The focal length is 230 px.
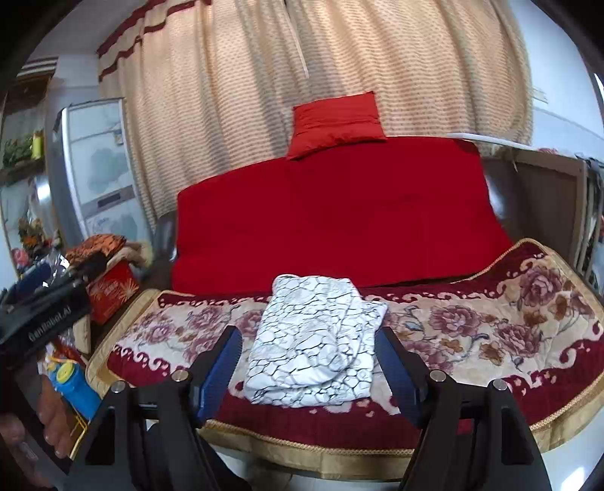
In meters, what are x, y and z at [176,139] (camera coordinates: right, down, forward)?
(-0.731, -0.713, 1.019)

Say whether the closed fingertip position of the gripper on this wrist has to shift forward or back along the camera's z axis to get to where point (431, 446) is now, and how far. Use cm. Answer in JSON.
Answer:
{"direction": "back", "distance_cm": 8.4}

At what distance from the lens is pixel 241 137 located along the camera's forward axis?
993 millimetres

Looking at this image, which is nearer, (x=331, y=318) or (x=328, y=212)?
(x=331, y=318)

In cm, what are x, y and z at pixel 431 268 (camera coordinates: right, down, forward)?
(37.8, 0.8, 62.7)

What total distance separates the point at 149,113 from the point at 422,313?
1.658 m

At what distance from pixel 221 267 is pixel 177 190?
0.691 m

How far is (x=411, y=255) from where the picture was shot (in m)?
0.655

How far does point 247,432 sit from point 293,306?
11.36 inches

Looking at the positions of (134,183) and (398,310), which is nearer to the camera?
(398,310)

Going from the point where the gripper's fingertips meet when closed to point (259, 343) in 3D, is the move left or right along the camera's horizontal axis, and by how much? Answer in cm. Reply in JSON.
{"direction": "left", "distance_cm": 9.1}

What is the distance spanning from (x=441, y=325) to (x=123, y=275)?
1154 millimetres

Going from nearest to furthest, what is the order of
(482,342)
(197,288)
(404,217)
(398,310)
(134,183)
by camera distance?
(482,342)
(398,310)
(404,217)
(197,288)
(134,183)

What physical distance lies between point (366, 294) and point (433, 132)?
79.2 cm

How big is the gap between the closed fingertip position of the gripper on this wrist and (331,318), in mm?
307

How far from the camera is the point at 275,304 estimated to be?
1.743 feet

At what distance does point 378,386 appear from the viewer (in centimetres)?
35.3

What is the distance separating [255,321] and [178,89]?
1.289 metres

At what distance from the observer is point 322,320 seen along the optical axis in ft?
1.402

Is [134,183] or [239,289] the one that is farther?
[134,183]

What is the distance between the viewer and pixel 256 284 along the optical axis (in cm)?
79.3

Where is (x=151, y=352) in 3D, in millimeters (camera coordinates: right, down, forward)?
(-464, 261, 552)

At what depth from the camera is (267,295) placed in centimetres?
73.8

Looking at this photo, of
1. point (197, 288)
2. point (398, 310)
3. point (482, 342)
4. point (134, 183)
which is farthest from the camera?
point (134, 183)

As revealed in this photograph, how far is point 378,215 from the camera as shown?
71.6 cm

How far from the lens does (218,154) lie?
1.051 meters

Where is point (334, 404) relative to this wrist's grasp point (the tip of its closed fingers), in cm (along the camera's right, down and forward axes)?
(4.6, 19.4, 20.9)
